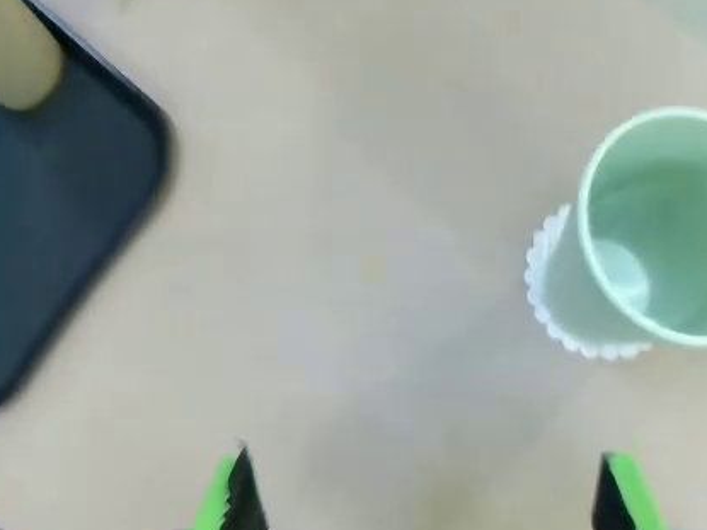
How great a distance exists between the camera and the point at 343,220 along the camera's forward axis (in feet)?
1.244

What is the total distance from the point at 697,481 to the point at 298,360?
0.253 m

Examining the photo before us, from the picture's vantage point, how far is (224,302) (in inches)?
15.00

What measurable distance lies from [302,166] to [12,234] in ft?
0.739

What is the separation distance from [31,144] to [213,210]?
171 millimetres

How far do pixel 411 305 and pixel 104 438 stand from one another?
0.218 meters

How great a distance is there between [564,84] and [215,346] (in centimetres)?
27.7

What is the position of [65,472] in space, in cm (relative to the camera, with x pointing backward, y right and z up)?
(-37.7, -19.9, -13.7)

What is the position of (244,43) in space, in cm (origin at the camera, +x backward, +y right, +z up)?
(-41.8, -7.9, 15.6)

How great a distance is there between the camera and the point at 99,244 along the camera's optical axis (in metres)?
0.399

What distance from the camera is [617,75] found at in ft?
1.222

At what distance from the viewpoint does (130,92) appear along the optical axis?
1.344 feet

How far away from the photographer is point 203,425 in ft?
1.209

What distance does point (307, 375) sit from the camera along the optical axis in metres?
0.364

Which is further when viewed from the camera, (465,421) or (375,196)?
(375,196)

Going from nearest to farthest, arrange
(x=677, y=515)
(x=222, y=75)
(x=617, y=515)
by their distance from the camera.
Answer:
(x=617, y=515) → (x=677, y=515) → (x=222, y=75)

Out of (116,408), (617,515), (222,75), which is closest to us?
(617,515)

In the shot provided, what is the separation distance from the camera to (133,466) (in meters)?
0.371

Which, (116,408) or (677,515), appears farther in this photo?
(116,408)

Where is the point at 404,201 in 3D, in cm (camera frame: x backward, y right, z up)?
(-37.6, 3.1, 3.8)

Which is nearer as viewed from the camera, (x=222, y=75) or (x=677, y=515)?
(x=677, y=515)

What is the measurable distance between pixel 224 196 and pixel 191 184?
26 mm

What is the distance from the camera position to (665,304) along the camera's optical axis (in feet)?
1.016
